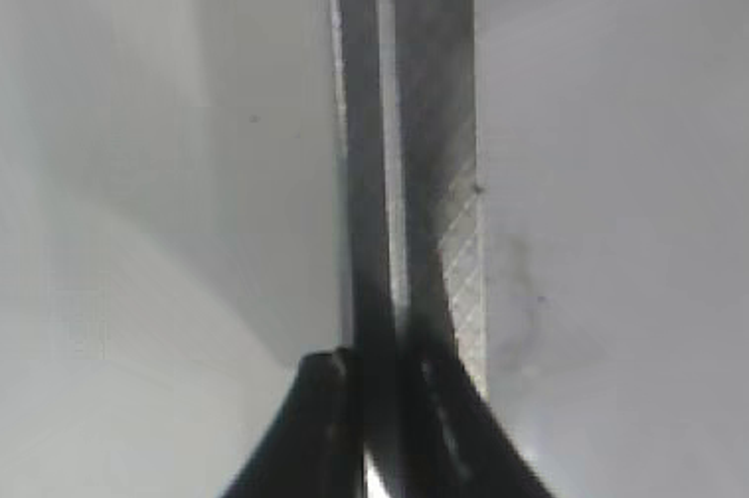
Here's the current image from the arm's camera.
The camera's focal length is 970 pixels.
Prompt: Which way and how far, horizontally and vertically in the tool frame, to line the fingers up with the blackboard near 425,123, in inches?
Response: It's 0.2 inches to the right and 1.4 inches up in the gripper's frame.

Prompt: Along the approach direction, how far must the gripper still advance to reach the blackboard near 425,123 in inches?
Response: That'd be 0.6 inches.

